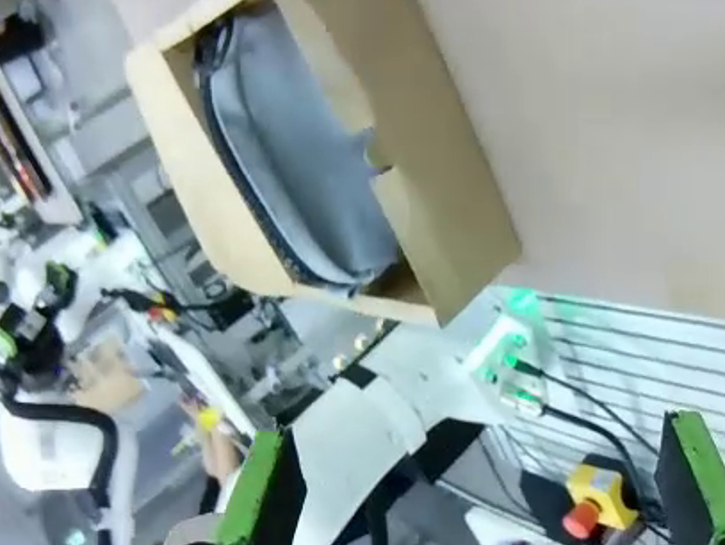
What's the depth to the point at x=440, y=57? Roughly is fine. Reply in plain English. Somewhere near 37 cm.
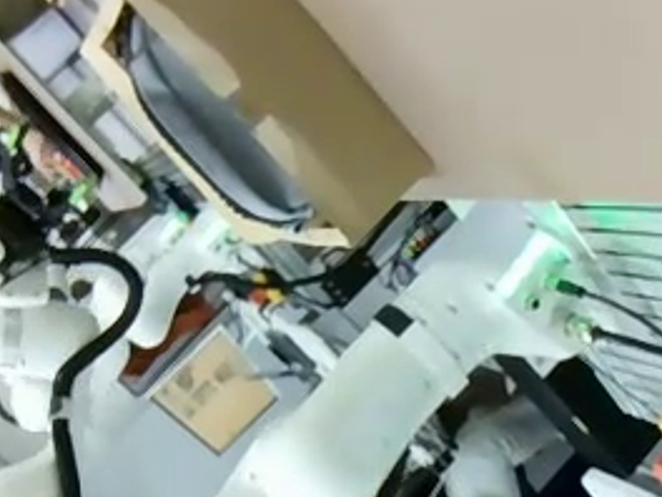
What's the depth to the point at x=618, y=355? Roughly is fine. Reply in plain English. Somewhere near 103 cm.
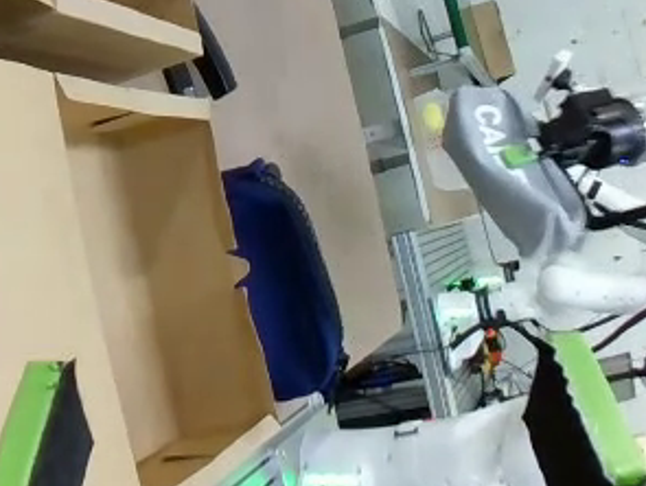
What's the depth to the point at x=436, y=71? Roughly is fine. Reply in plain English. Somewhere near 241 cm.
